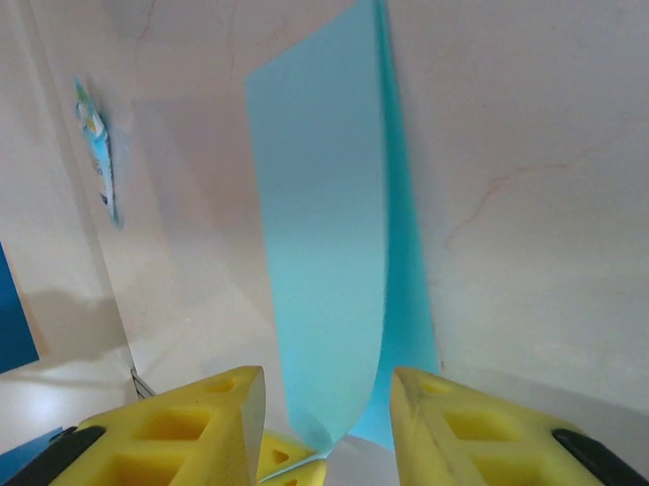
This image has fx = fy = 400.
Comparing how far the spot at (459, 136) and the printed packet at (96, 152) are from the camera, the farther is the printed packet at (96, 152).
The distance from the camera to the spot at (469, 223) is 13 cm.
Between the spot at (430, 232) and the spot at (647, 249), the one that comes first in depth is the spot at (647, 249).
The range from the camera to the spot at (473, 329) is 14 cm.
